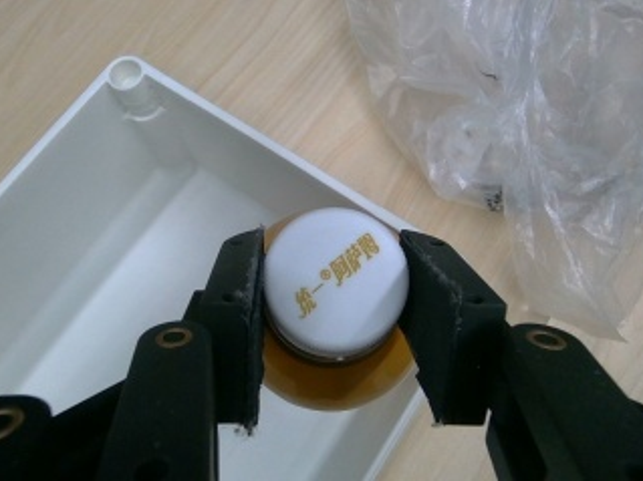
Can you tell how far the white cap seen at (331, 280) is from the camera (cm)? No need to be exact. 9 centimetres
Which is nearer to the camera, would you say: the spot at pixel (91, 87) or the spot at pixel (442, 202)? the spot at pixel (91, 87)
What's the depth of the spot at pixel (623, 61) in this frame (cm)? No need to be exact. 22 centimetres
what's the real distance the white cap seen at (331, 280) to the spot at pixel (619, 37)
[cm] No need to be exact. 23 centimetres
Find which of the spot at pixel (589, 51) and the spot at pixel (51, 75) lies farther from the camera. the spot at pixel (51, 75)
